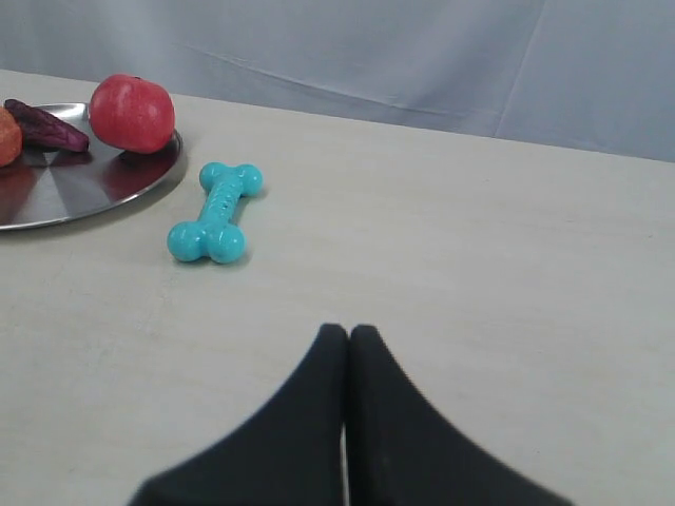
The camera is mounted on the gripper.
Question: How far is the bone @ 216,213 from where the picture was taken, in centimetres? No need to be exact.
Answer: The bone @ 216,213 has a depth from the camera of 44 cm.

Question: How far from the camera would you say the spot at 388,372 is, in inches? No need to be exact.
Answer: The range from the camera to the spot at 388,372 is 4 in.

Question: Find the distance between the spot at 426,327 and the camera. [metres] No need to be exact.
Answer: The range from the camera to the spot at 426,327 is 0.37 m.

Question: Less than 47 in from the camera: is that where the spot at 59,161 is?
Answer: yes

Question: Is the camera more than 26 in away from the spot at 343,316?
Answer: no

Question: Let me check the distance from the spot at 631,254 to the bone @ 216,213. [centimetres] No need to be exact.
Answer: The estimated distance from the bone @ 216,213 to the spot at 631,254 is 37 cm.

